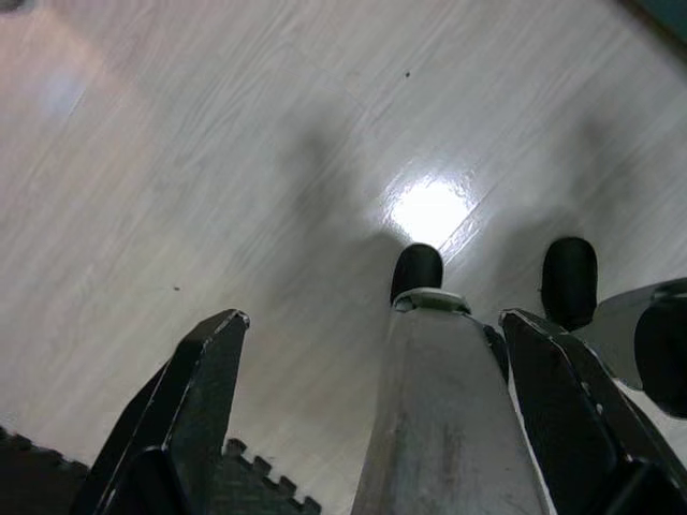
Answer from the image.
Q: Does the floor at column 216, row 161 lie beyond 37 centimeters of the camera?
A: yes
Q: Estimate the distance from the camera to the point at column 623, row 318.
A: 39.6 centimeters
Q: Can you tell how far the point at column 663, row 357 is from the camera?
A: 33.4 centimeters
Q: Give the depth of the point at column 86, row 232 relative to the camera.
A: 67.8 centimeters
